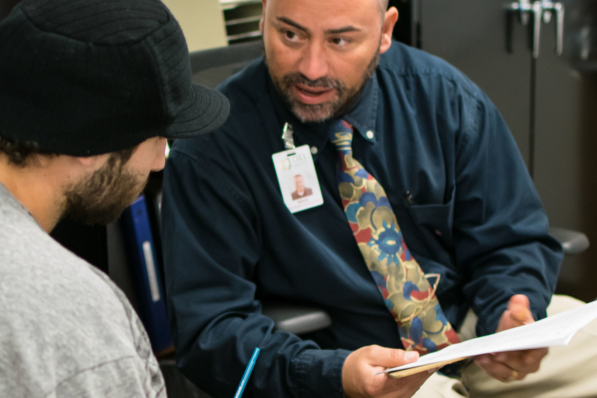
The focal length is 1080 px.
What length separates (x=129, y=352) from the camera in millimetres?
991

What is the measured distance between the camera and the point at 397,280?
1816mm

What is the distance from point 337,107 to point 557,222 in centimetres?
156

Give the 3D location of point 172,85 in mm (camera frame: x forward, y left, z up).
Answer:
(1170, 137, 123)

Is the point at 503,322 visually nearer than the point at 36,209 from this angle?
No

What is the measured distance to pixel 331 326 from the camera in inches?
72.8

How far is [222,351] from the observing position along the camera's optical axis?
1662 mm

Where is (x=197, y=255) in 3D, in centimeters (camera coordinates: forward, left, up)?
(172, 16, -9)

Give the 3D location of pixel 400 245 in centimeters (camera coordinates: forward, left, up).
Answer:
(184, -17, -8)

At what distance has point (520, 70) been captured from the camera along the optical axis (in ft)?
9.79

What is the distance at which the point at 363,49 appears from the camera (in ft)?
5.99

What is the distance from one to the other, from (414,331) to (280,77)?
0.48 m

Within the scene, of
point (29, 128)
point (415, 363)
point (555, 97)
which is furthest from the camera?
point (555, 97)

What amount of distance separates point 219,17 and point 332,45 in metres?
0.68

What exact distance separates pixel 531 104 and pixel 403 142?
4.08ft

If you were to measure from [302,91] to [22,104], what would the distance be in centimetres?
77

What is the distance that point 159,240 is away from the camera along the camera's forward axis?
2404 mm

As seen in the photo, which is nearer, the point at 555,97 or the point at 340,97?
the point at 340,97

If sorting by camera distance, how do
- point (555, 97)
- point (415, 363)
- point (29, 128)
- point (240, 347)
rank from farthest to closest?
point (555, 97) → point (240, 347) → point (415, 363) → point (29, 128)

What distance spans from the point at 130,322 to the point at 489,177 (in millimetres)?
1052

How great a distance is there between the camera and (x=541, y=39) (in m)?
3.02

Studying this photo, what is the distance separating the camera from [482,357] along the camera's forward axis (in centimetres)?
166

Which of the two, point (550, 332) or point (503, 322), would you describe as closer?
point (550, 332)
